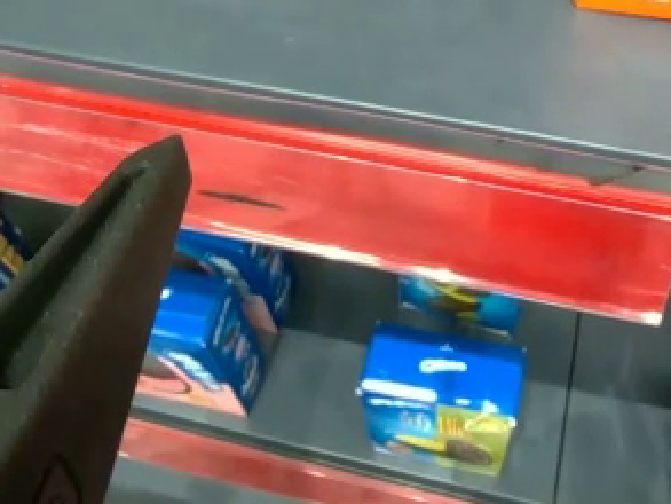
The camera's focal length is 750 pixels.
The lower-shelf boxes at pixel (x=443, y=399) less wide than 20 cm? (yes/no)
Yes.
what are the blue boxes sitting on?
a dark grey shelf
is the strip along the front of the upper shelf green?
no, the strip is red.
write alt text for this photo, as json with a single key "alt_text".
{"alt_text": "a dark gripper finger in front of grey store shelves with red edge strips, with a few blue snack boxes on the lower shelf"}
